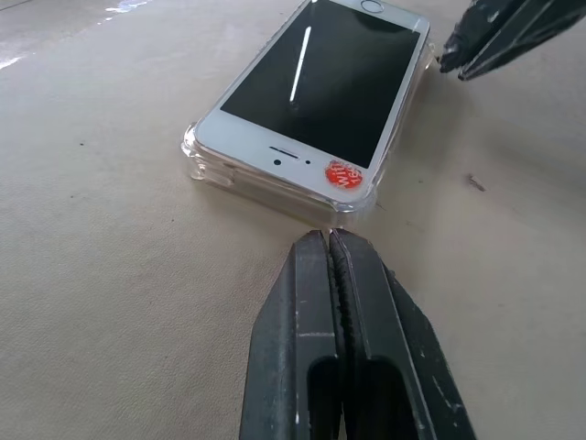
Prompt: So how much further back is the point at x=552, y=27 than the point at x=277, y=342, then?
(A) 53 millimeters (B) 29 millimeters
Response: (A) 53 millimeters

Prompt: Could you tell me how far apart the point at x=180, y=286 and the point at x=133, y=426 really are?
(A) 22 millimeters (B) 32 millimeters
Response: (B) 32 millimeters

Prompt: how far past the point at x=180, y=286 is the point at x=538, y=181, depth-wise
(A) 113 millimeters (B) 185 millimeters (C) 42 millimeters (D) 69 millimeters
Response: (C) 42 millimeters

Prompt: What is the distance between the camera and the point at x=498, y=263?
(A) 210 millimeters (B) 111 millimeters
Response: (B) 111 millimeters

